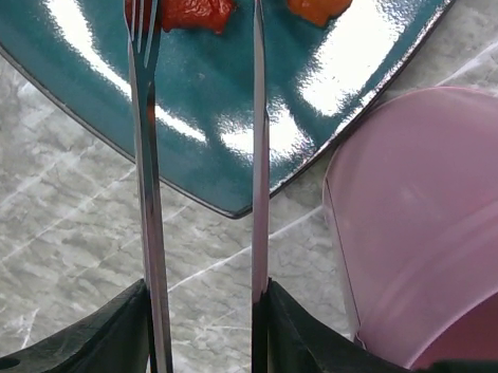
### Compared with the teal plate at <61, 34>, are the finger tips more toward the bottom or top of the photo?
bottom

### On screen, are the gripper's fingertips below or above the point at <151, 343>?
above

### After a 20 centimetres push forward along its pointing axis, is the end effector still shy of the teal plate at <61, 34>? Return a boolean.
false

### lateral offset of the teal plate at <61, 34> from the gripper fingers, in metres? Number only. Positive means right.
-0.070

